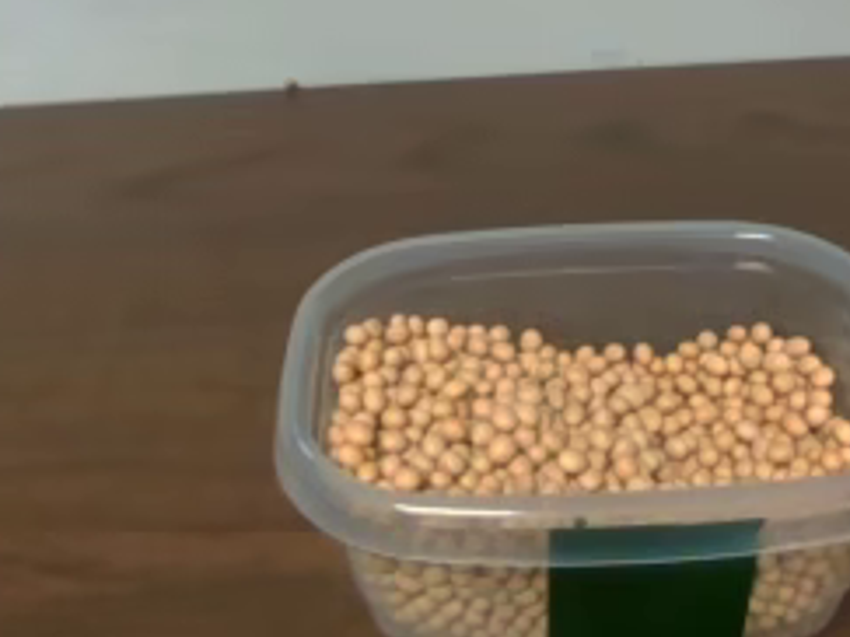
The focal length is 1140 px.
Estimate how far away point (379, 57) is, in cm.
61.0
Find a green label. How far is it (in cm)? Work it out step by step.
Pixel: (648, 617)
Endpoints: (550, 607), (746, 607)
Size in pixels = 746 − 550 = 196 px
True size ≈ 4.6 cm
Distance from the camera = focal length × true size ÷ size in pixels = 1140 × 4.6 ÷ 196 = 26.8 cm
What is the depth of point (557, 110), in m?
0.583
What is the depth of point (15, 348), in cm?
42.6
